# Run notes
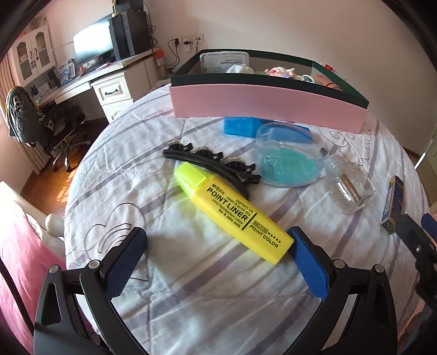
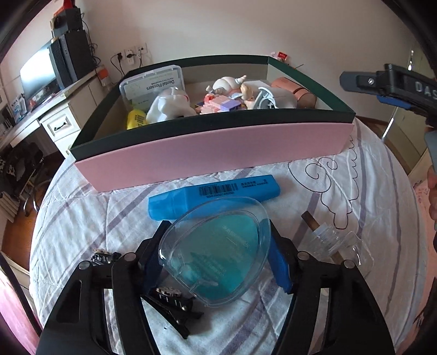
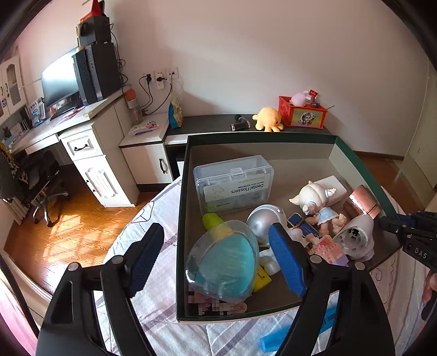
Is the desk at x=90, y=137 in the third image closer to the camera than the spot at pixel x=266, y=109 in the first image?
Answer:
nope
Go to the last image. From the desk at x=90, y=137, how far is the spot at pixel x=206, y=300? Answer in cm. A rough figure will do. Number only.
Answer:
90
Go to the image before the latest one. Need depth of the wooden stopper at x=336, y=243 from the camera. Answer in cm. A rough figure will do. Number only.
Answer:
9
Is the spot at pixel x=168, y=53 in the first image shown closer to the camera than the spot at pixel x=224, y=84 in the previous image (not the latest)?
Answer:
nope
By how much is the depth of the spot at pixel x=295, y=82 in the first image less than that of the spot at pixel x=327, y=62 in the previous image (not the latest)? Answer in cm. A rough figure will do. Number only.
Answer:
86
